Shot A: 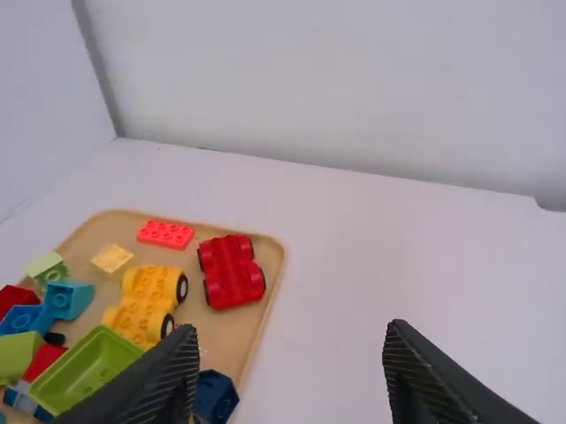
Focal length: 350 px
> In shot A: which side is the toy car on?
Left
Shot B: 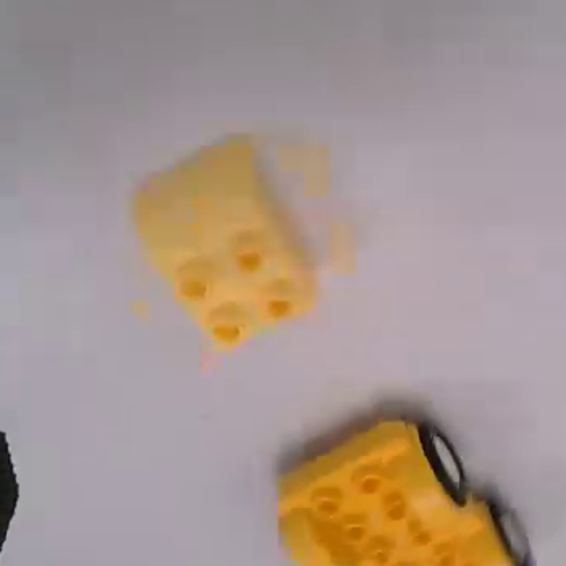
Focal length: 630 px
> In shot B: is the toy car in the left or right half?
Right
